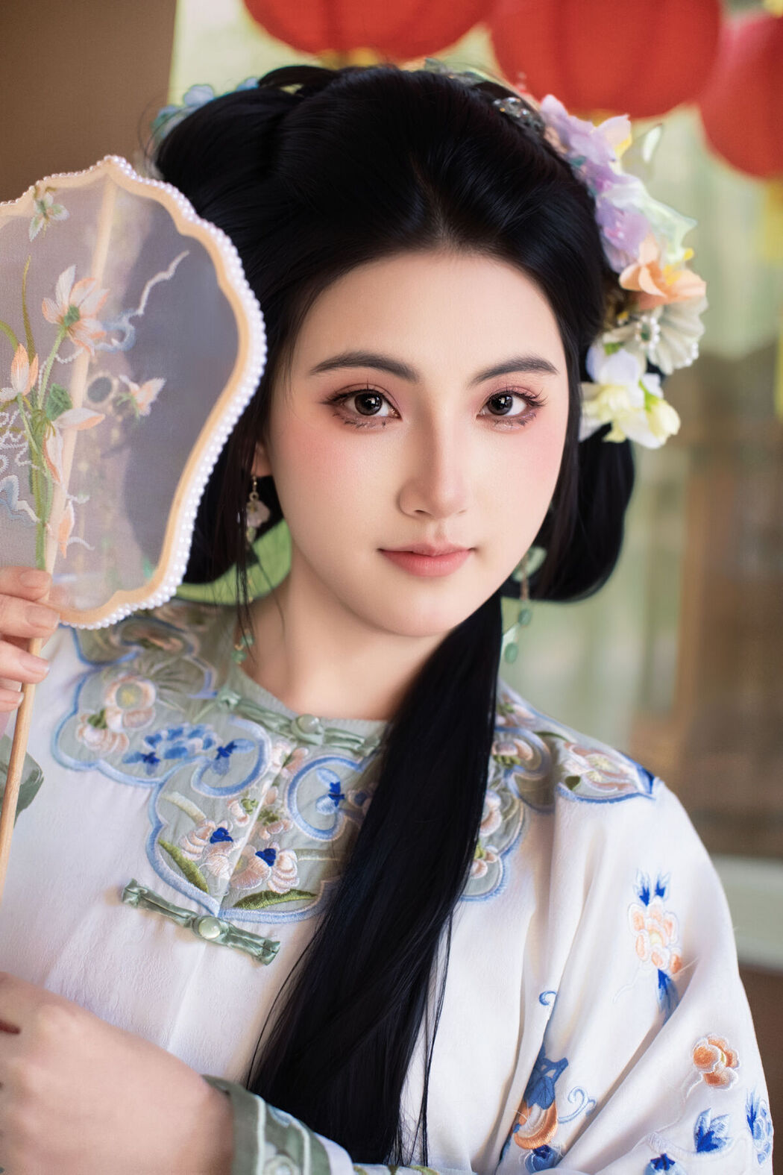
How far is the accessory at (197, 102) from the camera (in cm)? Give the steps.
Edges: (152, 143), (257, 78)
Actual span ≈ 6.6 cm
Apparent span = √((257 - 152)² + (143 - 78)²) = 123 px
Focal length ≈ 1590 px
Distance = focal length × actual span / apparent span = 1590 × 6.6 / 123 = 85.3 cm
